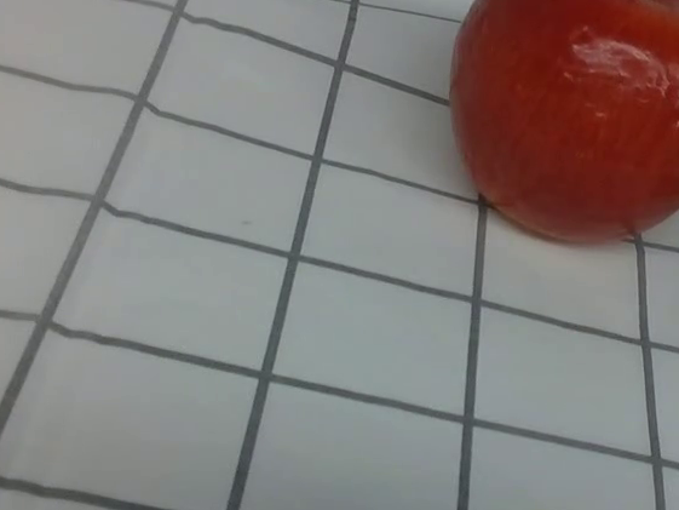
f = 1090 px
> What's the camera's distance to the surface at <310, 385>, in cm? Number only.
23.9
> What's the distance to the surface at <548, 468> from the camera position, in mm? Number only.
237
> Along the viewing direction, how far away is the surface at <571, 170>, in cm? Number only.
26.0
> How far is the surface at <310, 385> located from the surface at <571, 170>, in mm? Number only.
82
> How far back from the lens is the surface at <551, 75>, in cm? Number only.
25.3
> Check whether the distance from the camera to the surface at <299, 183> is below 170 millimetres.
no
